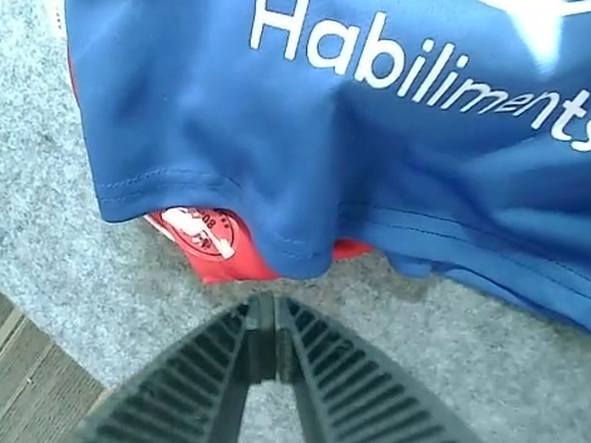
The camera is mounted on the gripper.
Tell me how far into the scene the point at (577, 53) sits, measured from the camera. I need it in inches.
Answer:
Measured from the camera, the point at (577, 53) is 6.7 inches away.
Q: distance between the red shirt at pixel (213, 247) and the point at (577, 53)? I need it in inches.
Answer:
As the crow flies, the red shirt at pixel (213, 247) to the point at (577, 53) is 5.9 inches.
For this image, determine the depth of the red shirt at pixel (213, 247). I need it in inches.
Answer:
The red shirt at pixel (213, 247) sits 9.3 inches from the camera.
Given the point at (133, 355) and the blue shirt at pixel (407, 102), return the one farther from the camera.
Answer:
Between the point at (133, 355) and the blue shirt at pixel (407, 102), the one lying at greater depth is the point at (133, 355).
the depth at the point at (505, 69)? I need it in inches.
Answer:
The point at (505, 69) has a depth from the camera of 6.6 inches.
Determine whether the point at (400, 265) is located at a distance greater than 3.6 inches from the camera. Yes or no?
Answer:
Yes.
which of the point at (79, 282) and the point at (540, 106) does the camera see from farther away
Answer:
As for the point at (79, 282) and the point at (540, 106), the farther away is the point at (79, 282).
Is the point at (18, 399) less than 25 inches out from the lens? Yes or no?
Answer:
No.
